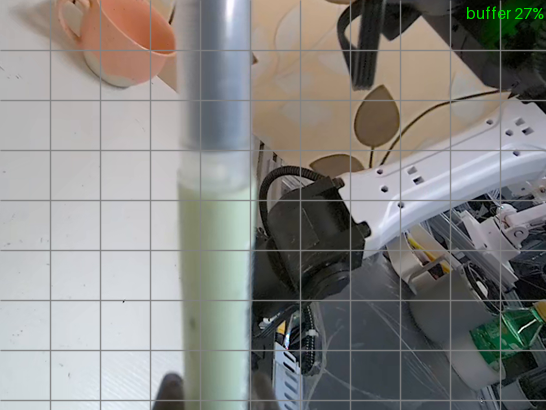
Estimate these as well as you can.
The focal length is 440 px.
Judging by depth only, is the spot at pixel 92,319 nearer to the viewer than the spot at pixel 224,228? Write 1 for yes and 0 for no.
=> 0
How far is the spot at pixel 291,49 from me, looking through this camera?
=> 646 millimetres
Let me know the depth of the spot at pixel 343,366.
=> 544 millimetres
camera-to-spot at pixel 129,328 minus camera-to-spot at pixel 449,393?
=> -354 millimetres
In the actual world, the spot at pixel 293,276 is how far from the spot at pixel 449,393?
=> 437 millimetres
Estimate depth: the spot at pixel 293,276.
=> 394 millimetres
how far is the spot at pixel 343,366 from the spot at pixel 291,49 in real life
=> 410 millimetres
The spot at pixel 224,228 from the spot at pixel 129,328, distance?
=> 325 millimetres
